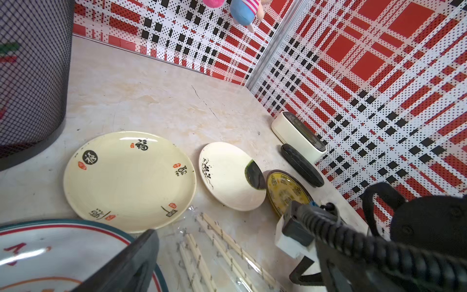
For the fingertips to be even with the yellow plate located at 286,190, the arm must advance 10in.
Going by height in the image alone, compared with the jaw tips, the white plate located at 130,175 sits higher.
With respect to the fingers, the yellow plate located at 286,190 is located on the right.
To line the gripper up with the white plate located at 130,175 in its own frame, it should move 6in to the left and 2in down.
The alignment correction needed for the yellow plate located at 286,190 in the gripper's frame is 5in to the right and 7in down.
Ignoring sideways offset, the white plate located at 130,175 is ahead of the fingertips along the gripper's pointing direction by 5in.
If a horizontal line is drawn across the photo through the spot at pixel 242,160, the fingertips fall below it.
